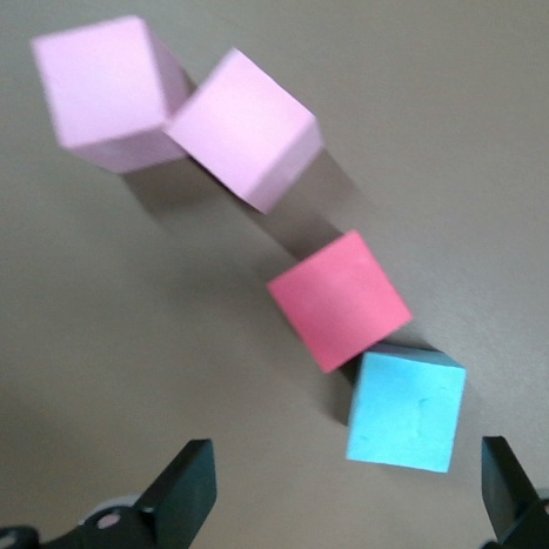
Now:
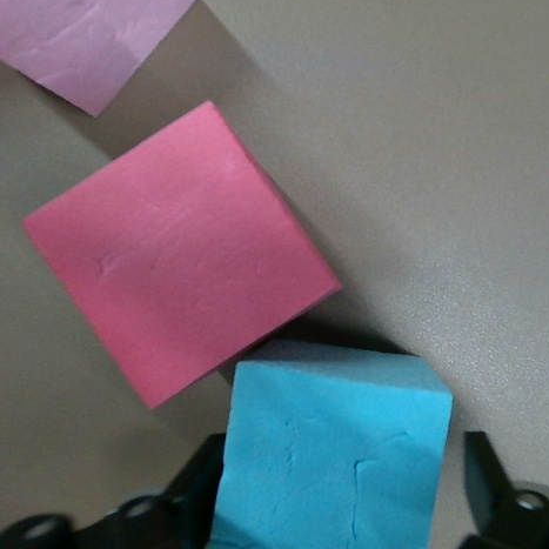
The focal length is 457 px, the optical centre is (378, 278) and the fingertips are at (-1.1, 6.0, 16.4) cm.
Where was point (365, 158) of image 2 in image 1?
[415, 239]
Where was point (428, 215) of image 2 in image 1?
[450, 272]
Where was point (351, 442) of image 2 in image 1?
[417, 390]
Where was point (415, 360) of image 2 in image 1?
[442, 354]
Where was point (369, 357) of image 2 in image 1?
[418, 352]
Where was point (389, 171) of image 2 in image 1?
[429, 247]
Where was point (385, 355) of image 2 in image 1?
[426, 351]
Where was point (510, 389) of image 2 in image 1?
[495, 372]
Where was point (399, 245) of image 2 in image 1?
[433, 289]
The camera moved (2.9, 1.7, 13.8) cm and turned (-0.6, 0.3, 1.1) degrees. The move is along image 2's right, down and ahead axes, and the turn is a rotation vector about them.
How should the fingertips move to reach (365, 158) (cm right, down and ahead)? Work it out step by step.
Match in image 1: (415, 239)
Lens distortion: small
Corrected for the turn = (415, 239) rotated by (0.6, -0.3, -1.1) degrees = (412, 234)
Disparity in y = 234 − 158 = 76 px
Pixels from centre = 234 − 278 = -44 px
Depth = (focal length × move down − pixels from centre × move ahead) / disparity = (457 × 1.7 − (-44) × 13.8) / 76 = (776.9 − (-607.2)) / 76 = 1384.1 / 76 = 18.2 cm
Right of the camera = (x − centre x) × depth / focal length = (365 − 378) × 18.2 / 457 = -0.5 cm
Down from the camera = (y − centre y) × depth / focal length = (158 − 278) × 18.2 / 457 = -4.8 cm
From the fingertips = (right, down, depth) − fingertips = (-0.5, -4.8, 18.2) − (-1.1, 6.0, 16.4) = (0.6, -10.8, 1.8) cm
Would closing now pinch that exact spot? no
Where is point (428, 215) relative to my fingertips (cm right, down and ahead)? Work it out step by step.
Match in image 1: (450, 272)
Lens distortion: small
Corrected for the turn = (450, 272) rotated by (0.6, -0.3, -1.1) degrees = (447, 266)
Disparity in y = 266 − 215 = 51 px
Pixels from centre = 266 − 278 = -12 px
Depth = (focal length × move down − pixels from centre × move ahead) / disparity = (457 × 1.7 − (-12) × 13.8) / 51 = (776.9 − (-165.6)) / 51 = 942.5 / 51 = 18.5 cm
Right of the camera = (x − centre x) × depth / focal length = (428 − 378) × 18.5 / 457 = 2.0 cm
Down from the camera = (y − centre y) × depth / focal length = (215 − 278) × 18.5 / 457 = -2.6 cm
From the fingertips = (right, down, depth) − fingertips = (2.0, -2.6, 18.5) − (-1.1, 6.0, 16.4) = (3.1, -8.6, 2.1) cm
Would closing now pinch that exact spot? no
